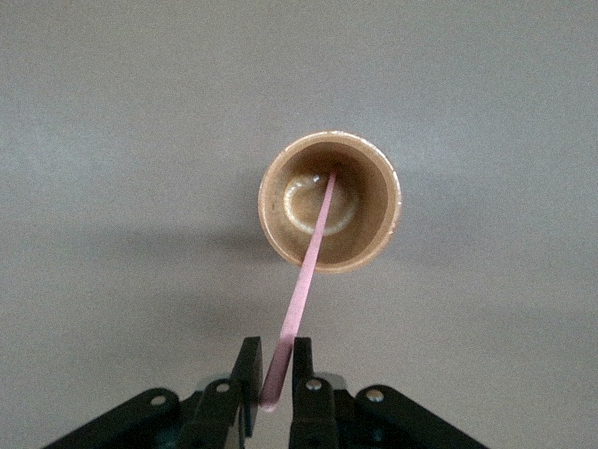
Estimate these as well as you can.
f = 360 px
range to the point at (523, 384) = 338 millimetres
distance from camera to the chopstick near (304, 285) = 186 millimetres
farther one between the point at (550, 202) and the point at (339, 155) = The point at (550, 202)
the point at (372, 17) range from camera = 314 millimetres
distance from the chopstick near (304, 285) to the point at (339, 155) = 100 millimetres
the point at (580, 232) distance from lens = 326 millimetres
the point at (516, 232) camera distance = 327 millimetres
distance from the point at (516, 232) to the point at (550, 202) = 41 millimetres
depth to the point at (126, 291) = 339 millimetres
